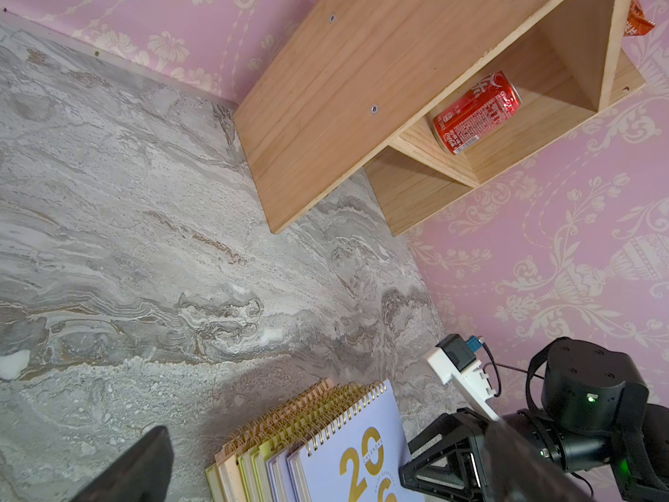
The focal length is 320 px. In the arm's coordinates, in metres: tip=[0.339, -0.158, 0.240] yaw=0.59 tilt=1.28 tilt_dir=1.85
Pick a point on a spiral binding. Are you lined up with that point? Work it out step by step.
Spiral binding: at (344, 415)
Where the gripper would land if lowered straight down: (99, 492)
Offset right in the image: about 0.155 m
Offset up in the image: about 0.057 m
Image right, in the arm's axes = (cos(yaw), sin(yaw)) = (cos(0.59), sin(0.59)) = (0.831, 0.556)
Image up, in the arm's axes = (-sin(yaw), cos(yaw)) = (-0.556, 0.831)
Move = offset right * image right + offset up * image up = 0.155 * (0.831, 0.556) + 0.057 * (-0.556, 0.831) = (0.097, 0.134) m
Target = tip + move = (0.339, -0.158) + (0.097, 0.134) = (0.436, -0.024) m
Length of the move = sqrt(0.097^2 + 0.134^2) = 0.165 m
Lined up (within 0.02 m)? 0.165 >= 0.02, so no
